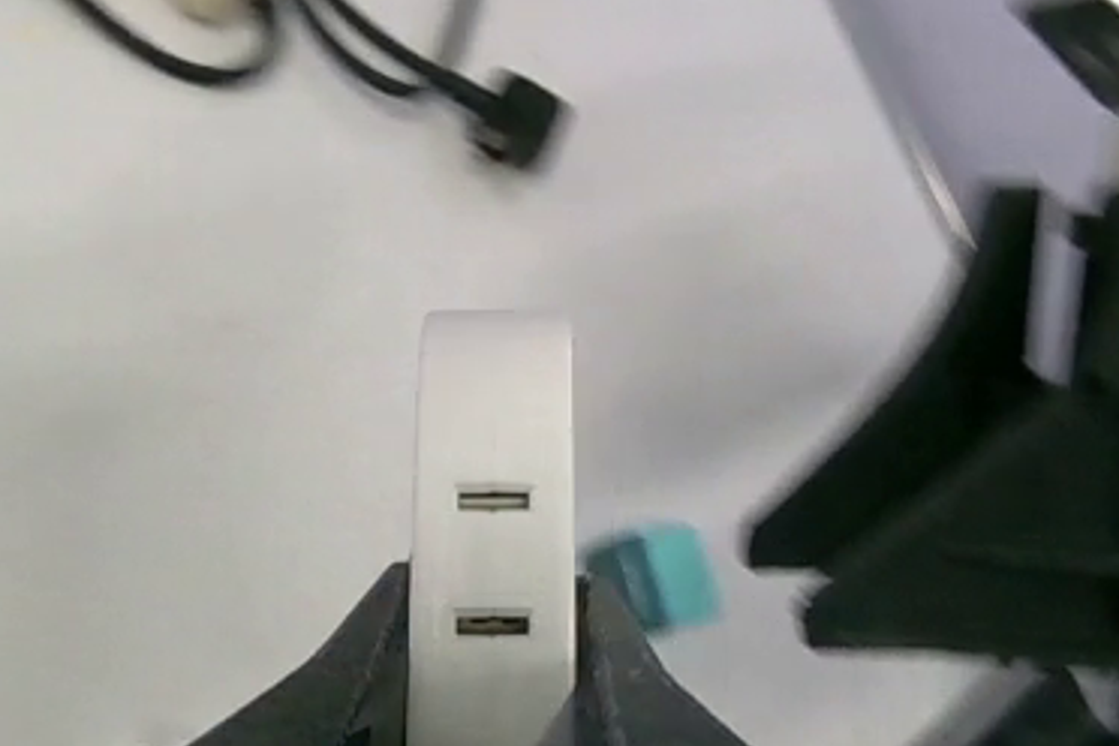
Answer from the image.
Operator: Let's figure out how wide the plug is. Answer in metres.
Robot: ~0.035 m.
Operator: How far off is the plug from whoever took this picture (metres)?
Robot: ~0.494 m.
